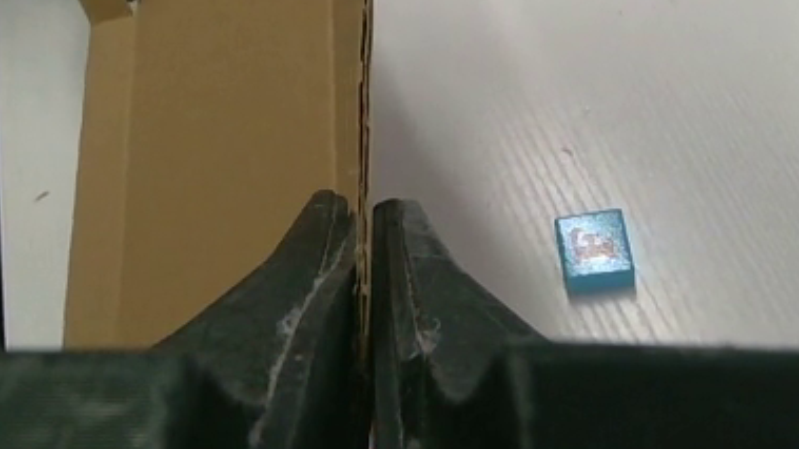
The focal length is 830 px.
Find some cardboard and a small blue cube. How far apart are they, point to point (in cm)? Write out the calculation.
Cardboard: pixel (224, 108), depth ~ 34.3 cm
Small blue cube: pixel (593, 239), depth ~ 34.7 cm
Offset across the image ~ 16.3 cm
Depth offset = 34.7 - 34.3 = 0.4 cm
Total distance = sqrt(offset across the image**2 + depth offset**2) = sqrt(16.3**2 + 0.4**2) = 16.3 cm
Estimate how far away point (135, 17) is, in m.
0.395
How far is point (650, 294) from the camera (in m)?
0.348
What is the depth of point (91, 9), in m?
0.406
